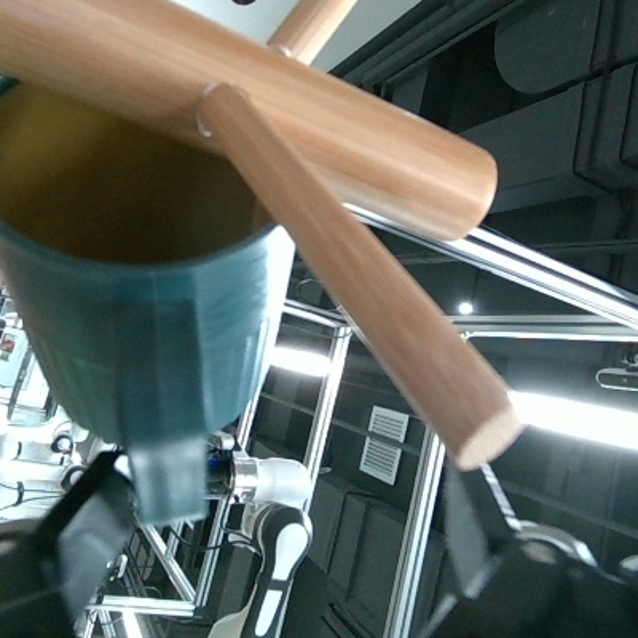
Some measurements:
Q1. How big is the gap between the gripper tips and the cup at (142, 279), in inches? Round it.
A1. approx. 4 inches

